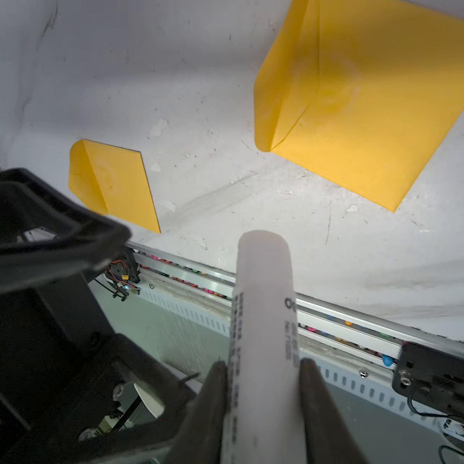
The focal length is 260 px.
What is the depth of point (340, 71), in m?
0.175
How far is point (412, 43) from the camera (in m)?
0.152
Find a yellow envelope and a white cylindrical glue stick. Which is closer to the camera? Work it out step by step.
Yellow envelope: pixel (372, 73), depth ≈ 16.7 cm
White cylindrical glue stick: pixel (264, 419), depth ≈ 6.8 cm
Depths: 6.8 < 16.7
Closer to the camera: white cylindrical glue stick
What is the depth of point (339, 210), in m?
0.225
